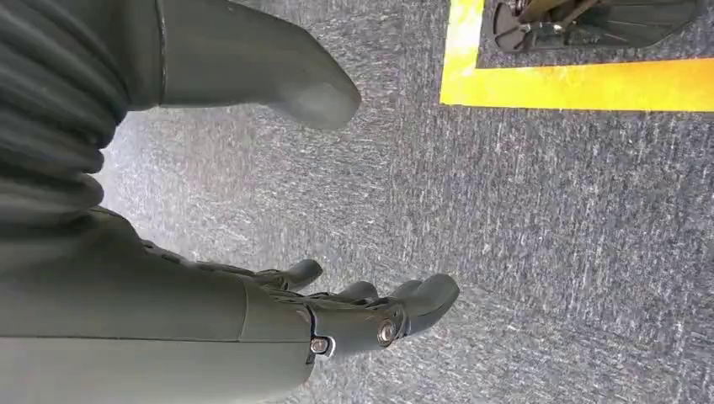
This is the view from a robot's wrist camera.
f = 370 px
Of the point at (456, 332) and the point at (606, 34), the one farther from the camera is the point at (456, 332).
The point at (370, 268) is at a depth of 77.6cm.
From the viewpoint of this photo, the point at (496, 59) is 56.1cm away.
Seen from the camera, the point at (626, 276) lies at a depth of 48.1cm.
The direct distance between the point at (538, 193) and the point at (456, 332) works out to 29.0cm.
